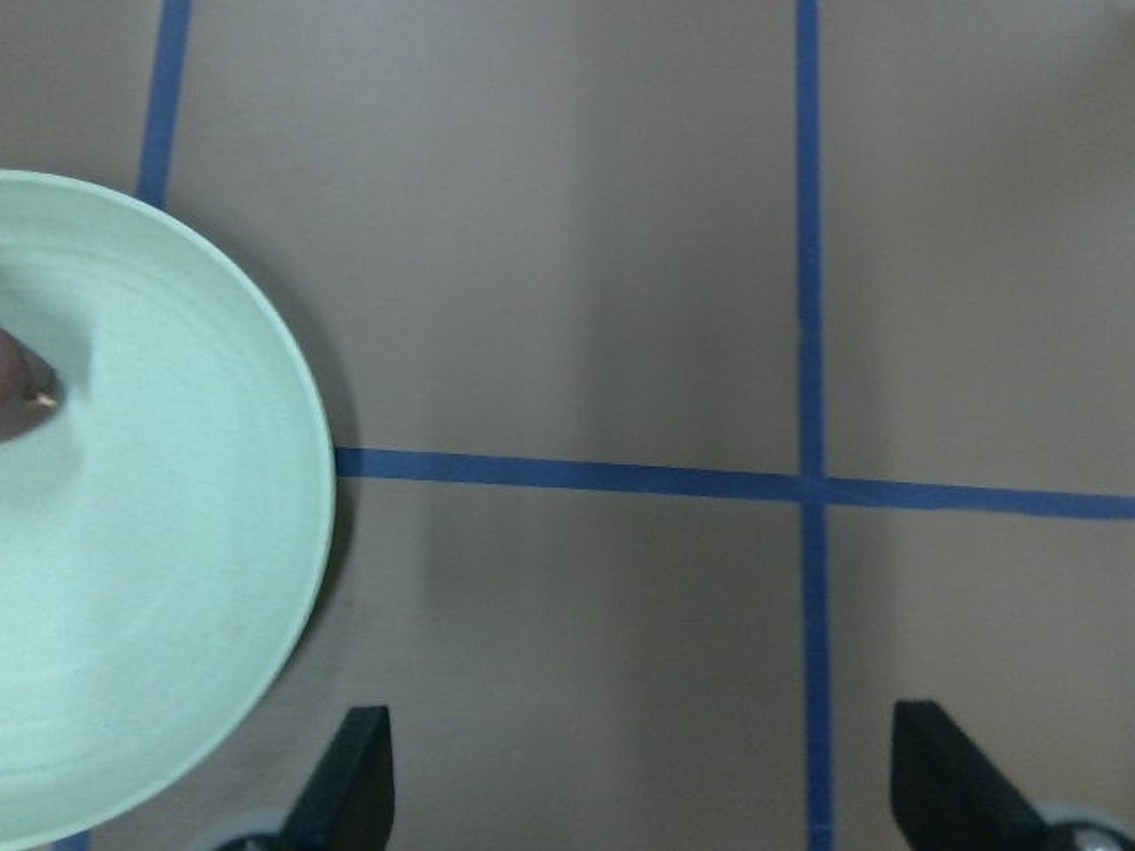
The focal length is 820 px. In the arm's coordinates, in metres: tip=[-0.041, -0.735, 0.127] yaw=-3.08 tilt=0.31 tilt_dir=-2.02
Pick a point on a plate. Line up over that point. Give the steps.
Plate: pixel (167, 506)
Going straight down, the gripper lands at: (553, 655)
Offset right in the image ≈ -0.127 m
Offset up in the image ≈ 0.050 m
Image right, in the arm's axes = (cos(yaw), sin(yaw)) = (cos(-3.08), sin(-3.08)) = (-0.998, -0.062)
Image up, in the arm's axes = (-sin(yaw), cos(yaw)) = (0.062, -0.998)
Move = offset right · image right + offset up · image up = -0.127 · (-0.998, -0.062) + 0.050 · (0.062, -0.998) = (0.130, -0.042) m
Target = tip + move = (-0.041, -0.735) + (0.130, -0.042) = (0.089, -0.777) m
Distance to move = √(0.130² + (-0.042)²) = 0.137 m
Lined up to begin with (within 0.02 m)? 0.137 ≥ 0.02, so no
